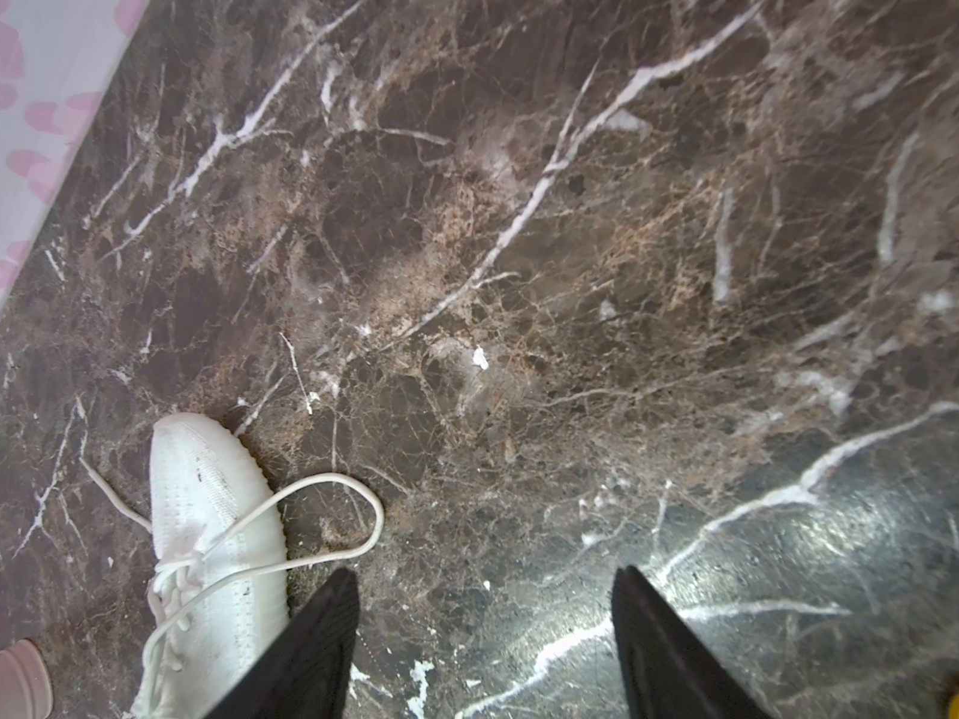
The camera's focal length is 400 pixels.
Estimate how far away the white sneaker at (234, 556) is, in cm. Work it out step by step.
Actual size ≈ 15.6 cm
Edge pixels: (155, 572), (381, 529)
Size in pixels = √((381 - 155)² + (572 - 529)²) = 230 px
Depth = focal length · actual size / size in pixels = 400 · 15.6 / 230 = 27.1 cm
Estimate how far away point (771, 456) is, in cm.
16.6
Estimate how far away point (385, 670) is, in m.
0.263
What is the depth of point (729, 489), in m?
0.173
